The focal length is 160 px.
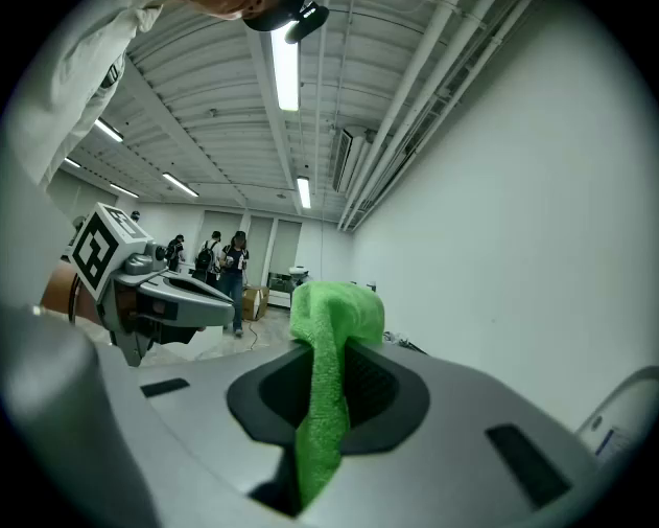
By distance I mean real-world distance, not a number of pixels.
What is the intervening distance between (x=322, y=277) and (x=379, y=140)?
3.360 m

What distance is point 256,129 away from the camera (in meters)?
1.591

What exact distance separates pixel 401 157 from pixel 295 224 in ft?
10.794

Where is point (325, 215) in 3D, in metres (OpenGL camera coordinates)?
(-0.114, 1.306, -4.168)

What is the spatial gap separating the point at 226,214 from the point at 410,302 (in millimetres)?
4905

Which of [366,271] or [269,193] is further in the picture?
[269,193]

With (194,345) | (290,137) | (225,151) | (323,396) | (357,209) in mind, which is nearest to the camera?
(323,396)

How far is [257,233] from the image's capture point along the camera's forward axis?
4157 millimetres

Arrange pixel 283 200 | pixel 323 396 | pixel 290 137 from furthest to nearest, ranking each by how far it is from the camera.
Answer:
pixel 283 200 > pixel 290 137 > pixel 323 396

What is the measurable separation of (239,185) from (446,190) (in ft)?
12.263

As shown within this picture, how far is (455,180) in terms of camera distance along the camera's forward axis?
85.4 cm

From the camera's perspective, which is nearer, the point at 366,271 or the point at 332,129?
the point at 332,129

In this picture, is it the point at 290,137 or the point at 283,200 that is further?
the point at 283,200

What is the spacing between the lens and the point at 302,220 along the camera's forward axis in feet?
14.007

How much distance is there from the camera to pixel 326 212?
404.8 cm

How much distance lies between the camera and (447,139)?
89.5 cm

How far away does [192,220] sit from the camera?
373.8 centimetres

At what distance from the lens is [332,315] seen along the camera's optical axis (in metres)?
0.100

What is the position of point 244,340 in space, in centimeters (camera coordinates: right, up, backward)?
(-120.7, -109.2, -197.9)

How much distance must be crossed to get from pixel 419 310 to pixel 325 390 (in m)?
1.292

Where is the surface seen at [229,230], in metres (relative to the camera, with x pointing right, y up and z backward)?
(-2.826, 0.934, -3.965)

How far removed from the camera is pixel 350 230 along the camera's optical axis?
4.293 m

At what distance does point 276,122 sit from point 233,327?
269.4 cm
